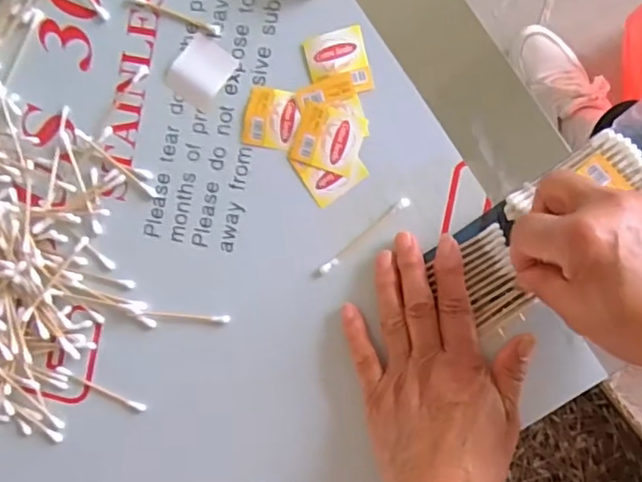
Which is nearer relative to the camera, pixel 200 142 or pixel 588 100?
pixel 200 142

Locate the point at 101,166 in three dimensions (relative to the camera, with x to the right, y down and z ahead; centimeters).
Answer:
(-15.0, -5.0, 44.6)

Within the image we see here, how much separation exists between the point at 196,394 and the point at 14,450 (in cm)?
15.1

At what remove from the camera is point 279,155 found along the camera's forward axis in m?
0.408

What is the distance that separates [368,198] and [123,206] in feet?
0.576

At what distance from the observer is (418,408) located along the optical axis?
33.1cm

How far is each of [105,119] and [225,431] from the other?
9.18 inches

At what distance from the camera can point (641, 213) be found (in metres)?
0.267

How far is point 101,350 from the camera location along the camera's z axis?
0.433 m

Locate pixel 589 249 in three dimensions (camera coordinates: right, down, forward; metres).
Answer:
(0.126, 0.004, 0.262)

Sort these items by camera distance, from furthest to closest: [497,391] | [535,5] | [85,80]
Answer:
[535,5], [85,80], [497,391]

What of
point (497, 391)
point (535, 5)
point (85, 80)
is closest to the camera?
point (497, 391)

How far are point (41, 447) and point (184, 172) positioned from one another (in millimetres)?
224

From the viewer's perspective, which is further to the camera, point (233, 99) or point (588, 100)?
point (588, 100)

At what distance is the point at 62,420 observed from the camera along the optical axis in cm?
43.9

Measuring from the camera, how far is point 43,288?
1.440 ft

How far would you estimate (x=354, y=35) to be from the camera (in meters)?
0.401

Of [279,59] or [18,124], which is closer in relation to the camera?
[279,59]

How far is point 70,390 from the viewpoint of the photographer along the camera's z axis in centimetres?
43.9

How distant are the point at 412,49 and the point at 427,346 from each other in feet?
0.628

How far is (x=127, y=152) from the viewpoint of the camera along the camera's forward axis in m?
0.442

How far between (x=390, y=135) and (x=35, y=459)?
1.121ft

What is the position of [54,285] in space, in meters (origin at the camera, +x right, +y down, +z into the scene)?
(-0.183, 0.034, 0.439)
